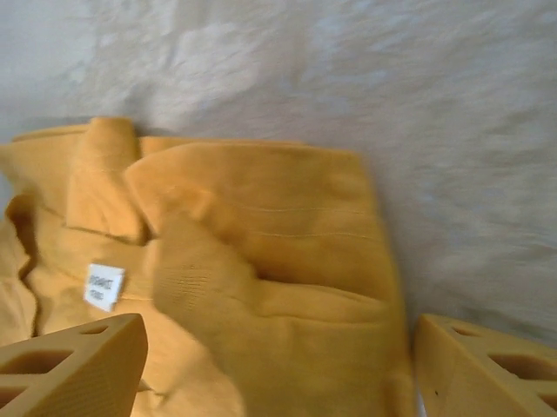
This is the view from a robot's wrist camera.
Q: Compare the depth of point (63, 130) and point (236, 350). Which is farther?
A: point (63, 130)
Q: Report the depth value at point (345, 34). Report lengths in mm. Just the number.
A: 95
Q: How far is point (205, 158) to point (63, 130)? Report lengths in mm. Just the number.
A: 126
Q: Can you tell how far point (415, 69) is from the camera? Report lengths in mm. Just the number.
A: 86
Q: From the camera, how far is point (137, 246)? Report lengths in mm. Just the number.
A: 147
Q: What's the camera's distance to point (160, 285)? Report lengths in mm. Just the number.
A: 91
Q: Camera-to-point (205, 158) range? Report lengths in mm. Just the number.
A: 101
